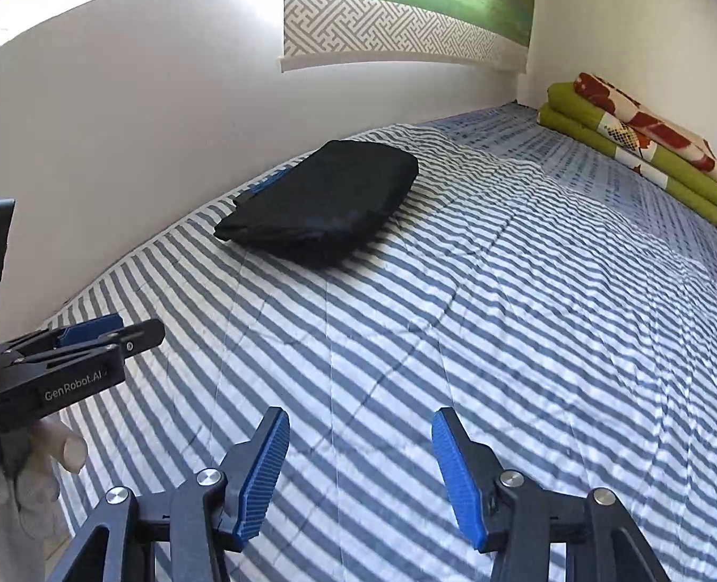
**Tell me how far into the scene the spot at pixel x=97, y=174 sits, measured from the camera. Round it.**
Roughly 34 centimeters.

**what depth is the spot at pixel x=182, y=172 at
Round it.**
Roughly 46 centimeters.

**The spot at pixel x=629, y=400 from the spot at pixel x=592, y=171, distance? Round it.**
Roughly 81 centimeters.

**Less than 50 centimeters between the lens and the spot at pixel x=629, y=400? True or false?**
True.

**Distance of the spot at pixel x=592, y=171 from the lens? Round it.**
Roughly 75 centimeters.

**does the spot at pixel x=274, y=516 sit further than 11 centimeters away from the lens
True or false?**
True.

